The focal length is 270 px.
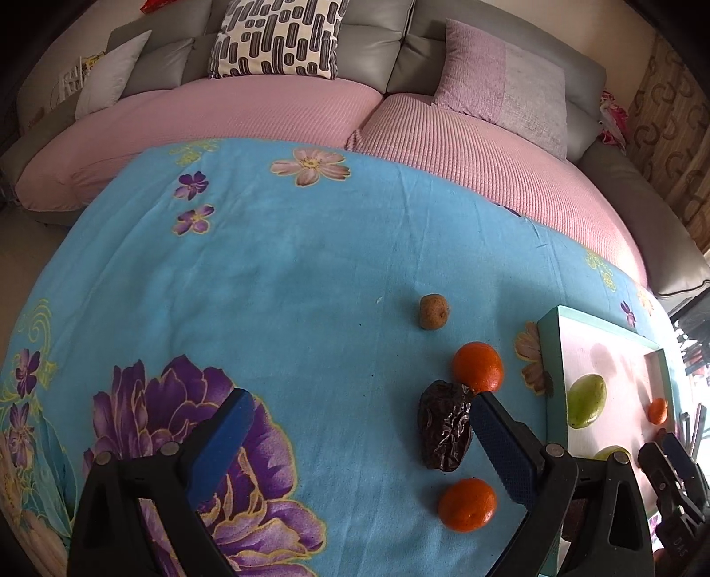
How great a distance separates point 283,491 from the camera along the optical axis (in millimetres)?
127

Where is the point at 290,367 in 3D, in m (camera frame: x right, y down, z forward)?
(-0.044, 0.034, 0.167)

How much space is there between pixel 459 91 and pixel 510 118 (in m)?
0.143

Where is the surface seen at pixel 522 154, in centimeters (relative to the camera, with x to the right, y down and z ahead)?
(33.5, -32.7, 41.7)

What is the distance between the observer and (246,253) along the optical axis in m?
0.204

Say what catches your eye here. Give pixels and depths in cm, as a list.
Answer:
- dark wrinkled date [444, 430]: 14.0 cm
- small brown fruit [434, 311]: 18.8 cm

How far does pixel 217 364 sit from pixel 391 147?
0.383m

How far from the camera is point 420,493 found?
0.138 metres

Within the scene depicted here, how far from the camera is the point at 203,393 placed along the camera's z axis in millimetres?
145

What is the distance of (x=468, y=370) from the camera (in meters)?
0.161

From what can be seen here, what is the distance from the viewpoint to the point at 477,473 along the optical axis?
0.148 m

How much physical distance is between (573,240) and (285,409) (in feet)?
1.444

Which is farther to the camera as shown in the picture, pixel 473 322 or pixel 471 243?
pixel 471 243

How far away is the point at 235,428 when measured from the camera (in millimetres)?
88

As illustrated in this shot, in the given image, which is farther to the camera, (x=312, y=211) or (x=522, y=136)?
(x=522, y=136)

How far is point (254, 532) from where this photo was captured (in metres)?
0.110

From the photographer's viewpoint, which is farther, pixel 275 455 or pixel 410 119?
pixel 410 119

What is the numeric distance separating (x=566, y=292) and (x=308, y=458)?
31.0 cm
